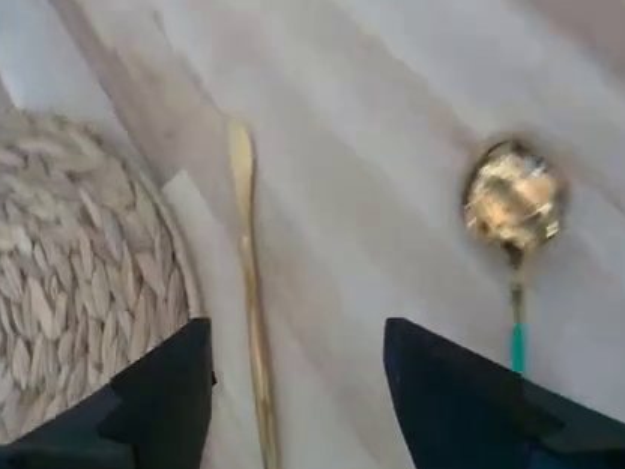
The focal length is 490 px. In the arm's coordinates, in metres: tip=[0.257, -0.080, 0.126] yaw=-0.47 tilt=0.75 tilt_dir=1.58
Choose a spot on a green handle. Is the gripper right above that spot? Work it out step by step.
Green handle: at (519, 341)
Where the gripper would land: (391, 374)
Gap right in the picture ≈ 0.055 m
Gap up in the picture ≈ 0.012 m
Picture right, in the arm's axes = (cos(yaw), sin(yaw)) = (cos(-0.47), sin(-0.47)) = (0.892, -0.453)
Picture up, in the arm's axes = (-sin(yaw), cos(yaw)) = (0.453, 0.892)
Move = gap right * picture right + gap up * picture up = 0.055 * (0.892, -0.453) + 0.012 * (0.453, 0.892) = (0.054, -0.014) m
Goal = tip + move = (0.257, -0.080) + (0.054, -0.014) = (0.311, -0.094) m
Distance to move = sqrt(0.054^2 + (-0.014)^2) = 0.056 m
Lined up (within 0.02 m)? 0.056 >= 0.02, so no
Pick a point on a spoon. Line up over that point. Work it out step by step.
Spoon: at (516, 190)
Where the gripper would land: (391, 374)
Gap right in the picture ≈ 0.063 m
Gap up in the picture ≈ 0.080 m
Picture right, in the arm's axes = (cos(yaw), sin(yaw)) = (cos(-0.47), sin(-0.47)) = (0.892, -0.453)
Picture up, in the arm's axes = (-sin(yaw), cos(yaw)) = (0.453, 0.892)
Move = gap right * picture right + gap up * picture up = 0.063 * (0.892, -0.453) + 0.080 * (0.453, 0.892) = (0.092, 0.043) m
Goal = tip + move = (0.257, -0.080) + (0.092, 0.043) = (0.349, -0.037) m
Distance to move = sqrt(0.092^2 + 0.043^2) = 0.102 m
Lined up before moving (within 0.02 m)? 0.102 >= 0.02, so no
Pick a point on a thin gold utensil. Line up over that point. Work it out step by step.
Thin gold utensil: at (238, 134)
Where the gripper would land: (391, 374)
Gap right in the picture ≈ -0.077 m
Gap up in the picture ≈ 0.139 m
Picture right, in the arm's axes = (cos(yaw), sin(yaw)) = (cos(-0.47), sin(-0.47)) = (0.892, -0.453)
Picture up, in the arm's axes = (-sin(yaw), cos(yaw)) = (0.453, 0.892)
Move = gap right * picture right + gap up * picture up = -0.077 * (0.892, -0.453) + 0.139 * (0.453, 0.892) = (-0.006, 0.159) m
Goal = tip + move = (0.257, -0.080) + (-0.006, 0.159) = (0.251, 0.079) m
Distance to move = sqrt((-0.006)^2 + 0.159^2) = 0.159 m
Lined up before moving (within 0.02 m)? 0.159 >= 0.02, so no
